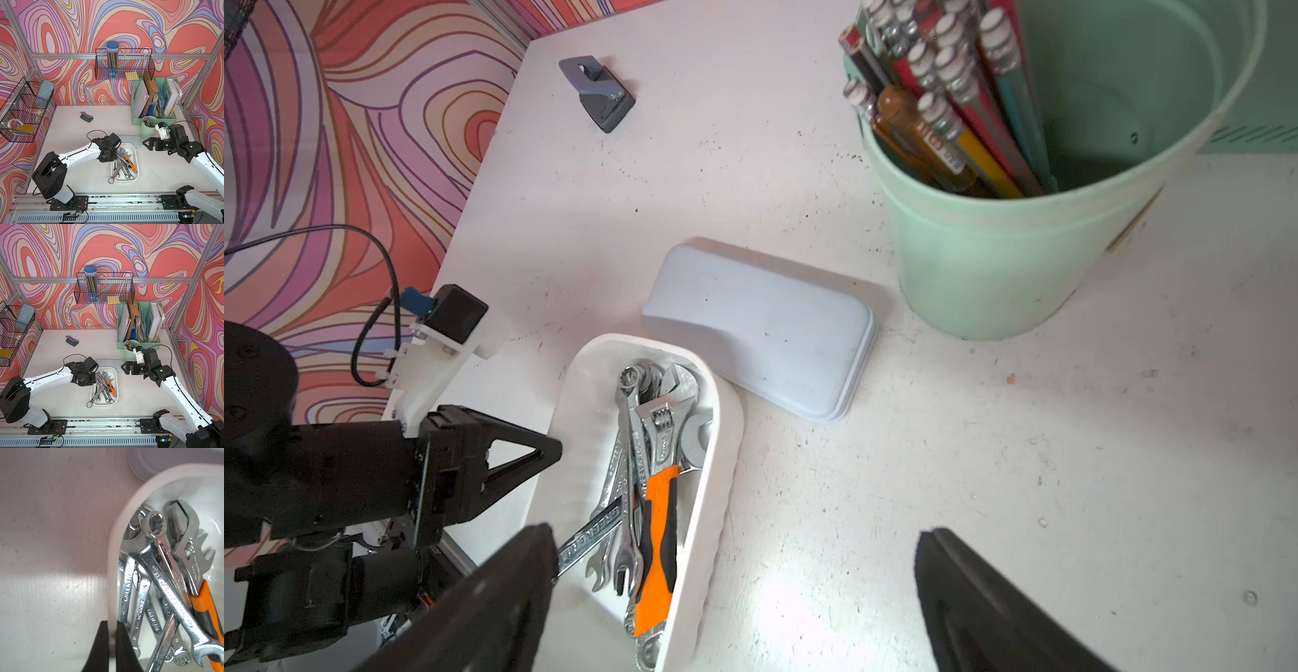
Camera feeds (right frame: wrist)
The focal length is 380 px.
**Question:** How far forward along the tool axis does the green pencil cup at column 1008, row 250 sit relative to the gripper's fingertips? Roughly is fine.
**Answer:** 8 centimeters in the pointing direction.

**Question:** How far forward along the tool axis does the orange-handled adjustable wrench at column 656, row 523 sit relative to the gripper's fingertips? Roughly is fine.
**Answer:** 14 centimeters in the pointing direction.

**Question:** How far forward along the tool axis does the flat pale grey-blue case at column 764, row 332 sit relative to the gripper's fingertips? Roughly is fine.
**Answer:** 21 centimeters in the pointing direction.

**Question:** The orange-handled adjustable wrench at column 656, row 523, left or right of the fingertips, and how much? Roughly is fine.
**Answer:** It's 7 centimeters to the left.

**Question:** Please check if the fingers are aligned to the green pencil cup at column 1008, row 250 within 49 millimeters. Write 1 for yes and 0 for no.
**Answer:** 0

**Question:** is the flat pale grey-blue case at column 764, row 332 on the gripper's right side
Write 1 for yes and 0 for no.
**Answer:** 1

